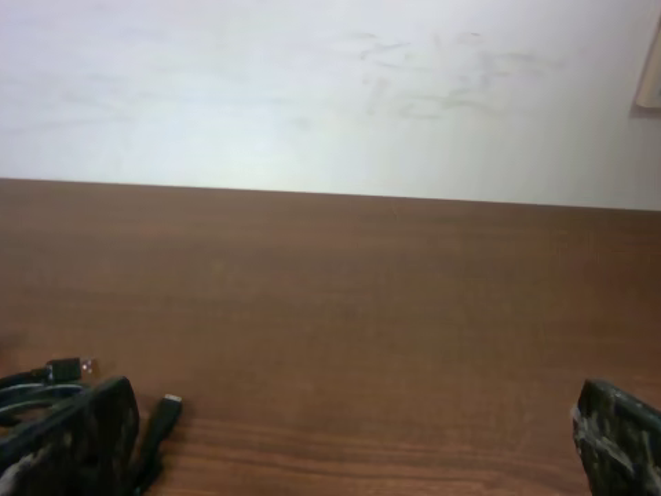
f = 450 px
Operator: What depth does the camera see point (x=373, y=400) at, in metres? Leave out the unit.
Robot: 0.31
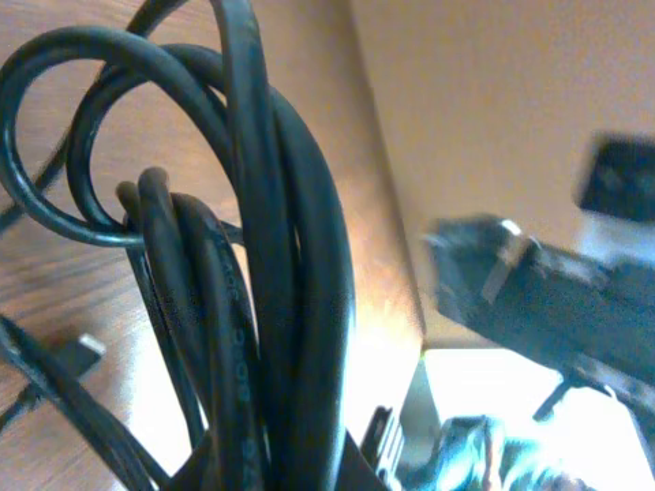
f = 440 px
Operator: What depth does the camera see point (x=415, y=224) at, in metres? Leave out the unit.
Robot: 0.91
